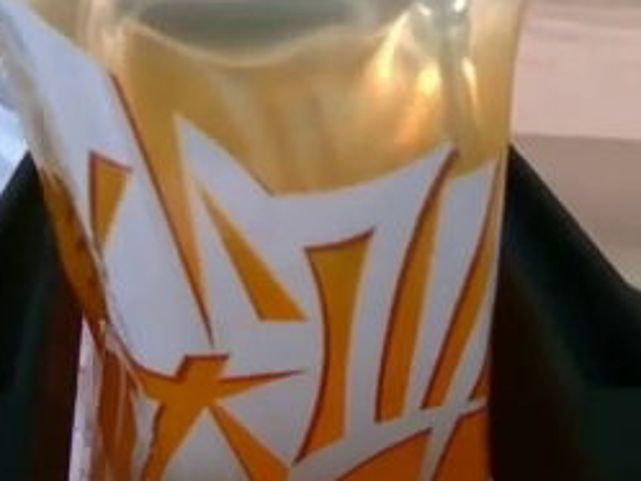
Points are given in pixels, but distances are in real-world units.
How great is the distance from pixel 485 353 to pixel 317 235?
2.6cm

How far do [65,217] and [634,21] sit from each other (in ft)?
1.67

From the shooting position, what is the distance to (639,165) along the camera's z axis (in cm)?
54.1

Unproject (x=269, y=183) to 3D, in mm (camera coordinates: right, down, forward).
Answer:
(-5, -5, 78)

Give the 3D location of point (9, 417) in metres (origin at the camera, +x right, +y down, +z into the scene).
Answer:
(-0.028, 0.016, 0.074)

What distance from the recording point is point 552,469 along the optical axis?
0.276ft

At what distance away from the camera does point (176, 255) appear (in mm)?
80

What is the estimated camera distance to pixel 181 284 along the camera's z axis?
3.18 inches

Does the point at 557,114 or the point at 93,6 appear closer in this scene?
the point at 93,6

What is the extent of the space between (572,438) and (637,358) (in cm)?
1.3

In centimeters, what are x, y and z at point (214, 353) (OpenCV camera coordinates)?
(-1.1, 1.1, 8.3)

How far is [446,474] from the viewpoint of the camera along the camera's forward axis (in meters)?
0.10

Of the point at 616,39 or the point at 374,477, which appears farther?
the point at 616,39

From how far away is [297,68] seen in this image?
0.244 ft

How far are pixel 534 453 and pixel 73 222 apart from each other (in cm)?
5.1

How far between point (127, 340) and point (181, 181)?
0.062ft

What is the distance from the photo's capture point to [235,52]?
0.07 m

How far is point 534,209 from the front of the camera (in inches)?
4.11

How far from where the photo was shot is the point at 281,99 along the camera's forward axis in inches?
2.95

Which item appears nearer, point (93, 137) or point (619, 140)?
point (93, 137)
